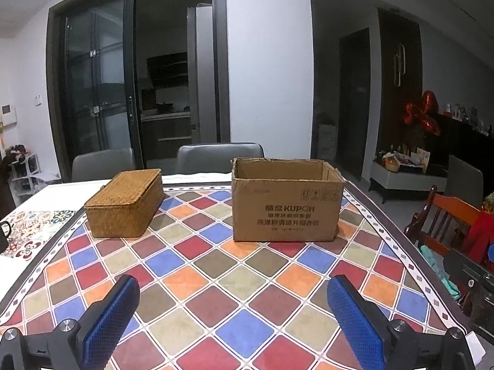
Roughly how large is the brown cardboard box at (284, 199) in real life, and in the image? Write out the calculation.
True span ≈ 22.5 cm
Endpoints: (232, 199), (341, 201)
Apparent span = sqrt((341 - 232)^2 + (201 - 199)^2) = 109 px
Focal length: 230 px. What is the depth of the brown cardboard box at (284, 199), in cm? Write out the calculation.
Depth = focal length * true span / apparent span = 230 * 22.5 / 109 = 47.5 cm
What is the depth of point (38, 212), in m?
0.683
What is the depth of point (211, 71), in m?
1.461
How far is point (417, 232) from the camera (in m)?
0.669
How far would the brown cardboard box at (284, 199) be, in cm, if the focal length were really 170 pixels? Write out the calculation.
Depth = focal length * true span / apparent span = 170 * 22.5 / 109 = 35.1 cm
